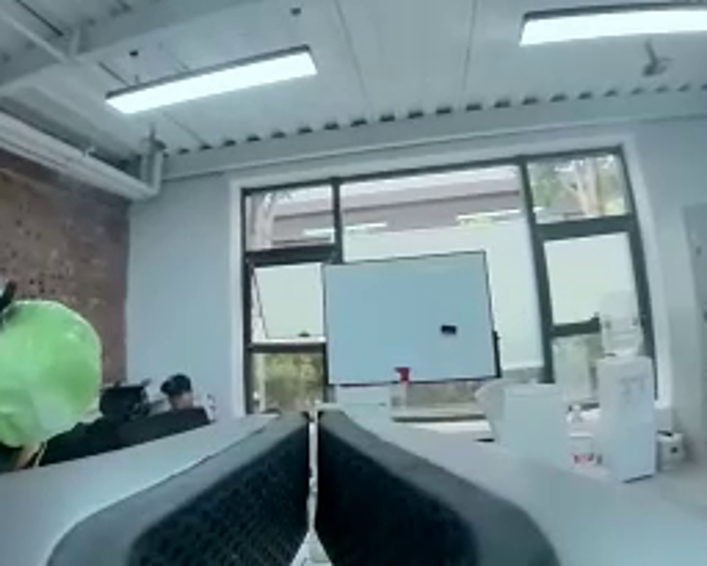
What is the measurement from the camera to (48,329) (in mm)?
211

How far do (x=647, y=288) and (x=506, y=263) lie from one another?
121.7cm

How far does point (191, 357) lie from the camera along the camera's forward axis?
11.760 ft

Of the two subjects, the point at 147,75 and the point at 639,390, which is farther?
the point at 639,390

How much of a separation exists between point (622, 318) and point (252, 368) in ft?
9.841

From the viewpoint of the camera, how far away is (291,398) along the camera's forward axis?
370.2cm

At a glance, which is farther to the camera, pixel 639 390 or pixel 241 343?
pixel 241 343

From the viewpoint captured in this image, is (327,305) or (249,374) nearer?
(327,305)

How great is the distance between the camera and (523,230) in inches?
136.09

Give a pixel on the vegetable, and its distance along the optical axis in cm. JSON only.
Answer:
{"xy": [31, 368], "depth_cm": 20.0}

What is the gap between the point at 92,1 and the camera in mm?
1499

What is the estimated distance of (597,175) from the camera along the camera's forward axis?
132.11 inches

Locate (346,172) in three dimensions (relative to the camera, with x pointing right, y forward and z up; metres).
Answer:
(-0.053, 3.645, 0.987)

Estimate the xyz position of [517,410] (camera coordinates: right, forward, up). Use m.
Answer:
(0.319, 0.798, -0.251)

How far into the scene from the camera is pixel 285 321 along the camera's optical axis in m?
3.755

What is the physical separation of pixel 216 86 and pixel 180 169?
6.313ft

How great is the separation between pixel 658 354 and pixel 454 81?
8.747ft

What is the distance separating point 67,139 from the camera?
9.710 feet
